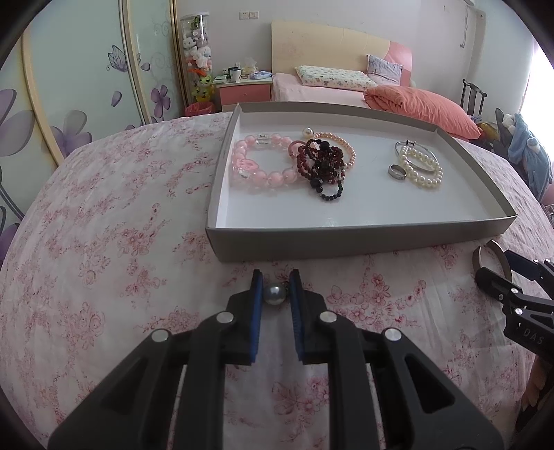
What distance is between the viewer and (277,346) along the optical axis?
105mm

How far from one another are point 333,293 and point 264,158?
0.486ft

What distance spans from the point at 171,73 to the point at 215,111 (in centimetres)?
59.4

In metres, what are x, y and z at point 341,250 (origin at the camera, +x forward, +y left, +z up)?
(0.132, -0.042, -0.016)

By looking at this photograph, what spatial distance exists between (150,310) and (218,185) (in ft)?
0.320

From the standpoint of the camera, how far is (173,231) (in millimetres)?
154

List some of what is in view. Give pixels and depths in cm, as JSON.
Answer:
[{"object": "round grey pearl pendant", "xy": [274, 294], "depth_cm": 11.9}]

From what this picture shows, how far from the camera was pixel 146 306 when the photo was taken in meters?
0.115

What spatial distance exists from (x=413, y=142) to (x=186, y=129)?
337 mm

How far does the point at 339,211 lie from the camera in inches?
6.57

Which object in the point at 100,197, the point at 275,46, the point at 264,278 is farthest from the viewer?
the point at 275,46

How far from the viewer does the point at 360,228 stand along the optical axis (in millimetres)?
113

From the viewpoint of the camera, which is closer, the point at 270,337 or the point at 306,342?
the point at 306,342

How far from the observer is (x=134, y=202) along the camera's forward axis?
17.5cm

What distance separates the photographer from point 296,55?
1.495m

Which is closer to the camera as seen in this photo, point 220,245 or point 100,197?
point 220,245

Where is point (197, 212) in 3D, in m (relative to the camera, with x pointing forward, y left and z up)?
(0.167, 0.065, 0.012)

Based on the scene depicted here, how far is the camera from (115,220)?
160 mm
